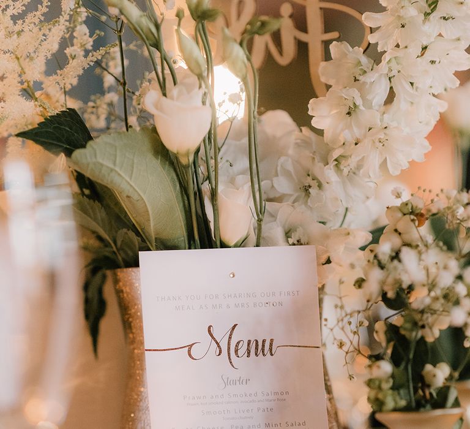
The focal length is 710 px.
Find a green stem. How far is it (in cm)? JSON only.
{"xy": [254, 127], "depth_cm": 44.8}
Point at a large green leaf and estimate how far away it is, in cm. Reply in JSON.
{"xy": [139, 183], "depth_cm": 42.4}
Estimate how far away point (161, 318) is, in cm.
44.0
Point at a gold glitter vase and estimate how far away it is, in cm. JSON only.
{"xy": [134, 349], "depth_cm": 46.7}
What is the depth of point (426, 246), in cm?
42.7
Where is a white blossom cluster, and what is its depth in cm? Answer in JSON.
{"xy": [286, 192], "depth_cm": 48.3}
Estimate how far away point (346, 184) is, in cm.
47.9
